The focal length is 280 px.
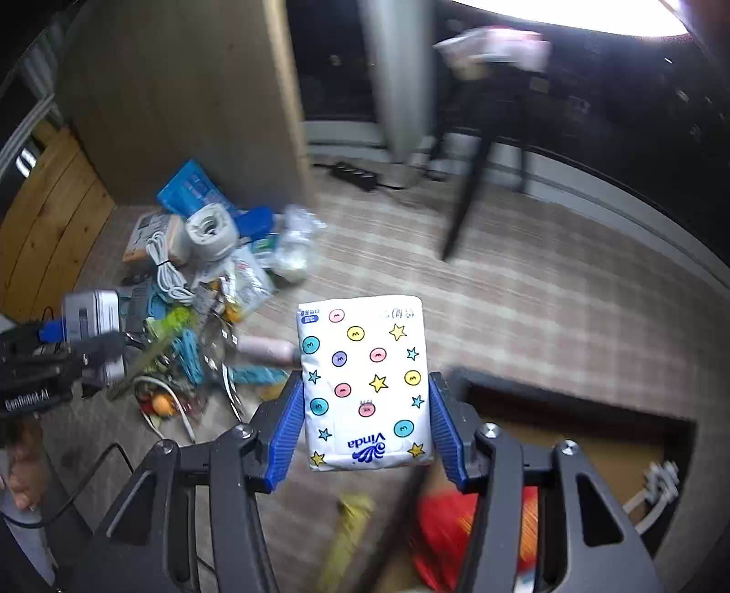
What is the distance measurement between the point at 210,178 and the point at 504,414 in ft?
1.292

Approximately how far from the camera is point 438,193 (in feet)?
0.918

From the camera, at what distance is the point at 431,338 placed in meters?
0.225

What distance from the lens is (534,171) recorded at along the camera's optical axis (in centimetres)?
27.6

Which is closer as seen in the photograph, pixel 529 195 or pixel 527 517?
pixel 527 517

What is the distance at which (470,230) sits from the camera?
0.847 ft

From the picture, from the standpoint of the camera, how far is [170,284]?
0.841 feet

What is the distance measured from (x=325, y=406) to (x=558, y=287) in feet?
0.786

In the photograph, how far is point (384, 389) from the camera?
10.7 centimetres

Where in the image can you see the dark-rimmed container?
[593,411]

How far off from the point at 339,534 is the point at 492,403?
0.162 meters

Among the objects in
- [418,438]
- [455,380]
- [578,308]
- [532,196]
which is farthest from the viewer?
[532,196]

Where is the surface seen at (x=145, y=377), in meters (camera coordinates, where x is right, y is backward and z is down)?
(-0.222, -0.214, 0.075)

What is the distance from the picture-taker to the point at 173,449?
0.203ft

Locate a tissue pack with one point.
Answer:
(365, 383)

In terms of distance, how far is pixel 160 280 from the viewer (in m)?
0.258

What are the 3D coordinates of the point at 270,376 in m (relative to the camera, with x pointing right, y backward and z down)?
(-0.077, -0.220, 0.060)

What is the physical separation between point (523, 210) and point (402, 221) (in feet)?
0.451

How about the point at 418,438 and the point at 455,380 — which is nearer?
the point at 418,438
